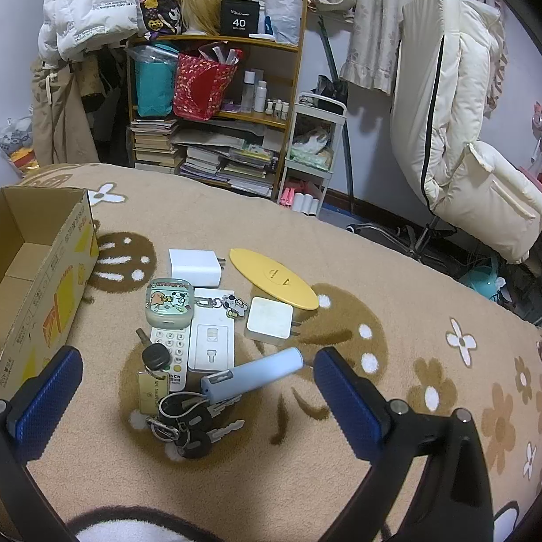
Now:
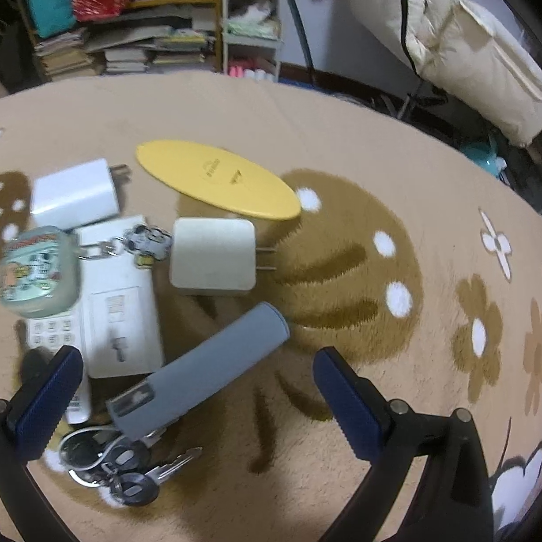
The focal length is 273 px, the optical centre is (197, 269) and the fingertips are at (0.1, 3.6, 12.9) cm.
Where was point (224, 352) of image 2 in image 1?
[270, 364]
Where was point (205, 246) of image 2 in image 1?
[266, 313]
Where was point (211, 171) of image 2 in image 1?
[272, 275]
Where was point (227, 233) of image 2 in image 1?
[278, 309]
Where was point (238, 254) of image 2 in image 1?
[282, 320]
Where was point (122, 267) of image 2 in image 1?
[219, 314]
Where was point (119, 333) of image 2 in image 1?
[212, 348]
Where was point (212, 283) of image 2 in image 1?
[268, 332]
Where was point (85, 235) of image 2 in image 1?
[198, 292]
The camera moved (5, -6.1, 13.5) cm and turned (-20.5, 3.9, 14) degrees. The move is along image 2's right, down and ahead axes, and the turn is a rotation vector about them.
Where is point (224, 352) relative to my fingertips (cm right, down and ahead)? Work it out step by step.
In image 1: (270, 364)
Lens distortion: small
Without the rotation = (270, 364) rotated by (20.5, -3.9, -14) degrees = (256, 246)
Disparity in y = 246 − 352 = -106 px
Pixels from centre = 246 − 269 = -23 px
Depth = (focal length × move down − pixels from centre × move ahead) ÷ disparity = (273 × (-6.1) − (-23) × 13.5) ÷ (-106) = (-1665.3 − (-310.5)) ÷ (-106) = -1354.8 ÷ (-106) = 12.8 cm
Right of the camera = (x − centre x) × depth ÷ focal length = (224 − 197) × 12.8 ÷ 273 = 1.3 cm
Down from the camera = (y − centre y) × depth ÷ focal length = (352 − 269) × 12.8 ÷ 273 = 3.9 cm
Offset = (right, down, depth) − fingertips = (1.3, 3.9, 12.8) − (0.1, 3.6, 12.9) = (1.2, 0.3, -0.1) cm
If I closed now, would that point be between the fingertips? yes
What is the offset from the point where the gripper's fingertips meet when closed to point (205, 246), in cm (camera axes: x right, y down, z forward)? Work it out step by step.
In image 1: (266, 313)
Lens distortion: small
Without the rotation = (266, 313) rotated by (20.5, -3.9, -14) degrees = (244, 199)
Disparity in y = 199 − 246 = -47 px
Pixels from centre = 199 − 269 = -70 px
Depth = (focal length × move down − pixels from centre × move ahead) ÷ disparity = (273 × (-6.1) − (-70) × 13.5) ÷ (-47) = (-1665.3 − (-945)) ÷ (-47) = -720.3 ÷ (-47) = 15.3 cm
Right of the camera = (x − centre x) × depth ÷ focal length = (205 − 197) × 15.3 ÷ 273 = 0.4 cm
Down from the camera = (y − centre y) × depth ÷ focal length = (246 − 269) × 15.3 ÷ 273 = -1.3 cm
Offset = (right, down, depth) − fingertips = (0.4, -1.3, 15.3) − (0.1, 3.6, 12.9) = (0.3, -4.9, 2.4) cm
If I closed now, would that point be between the fingertips? no
